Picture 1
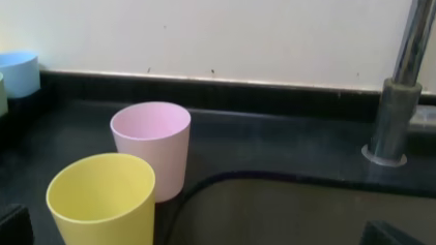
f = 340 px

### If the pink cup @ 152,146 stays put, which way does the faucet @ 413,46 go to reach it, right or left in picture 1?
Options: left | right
left

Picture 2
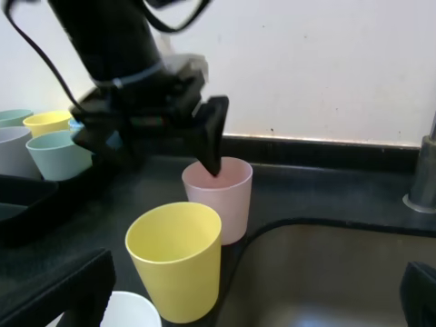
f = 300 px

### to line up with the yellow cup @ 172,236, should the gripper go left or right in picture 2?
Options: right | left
left

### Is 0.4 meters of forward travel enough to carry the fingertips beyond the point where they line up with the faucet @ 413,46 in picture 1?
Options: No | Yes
Yes

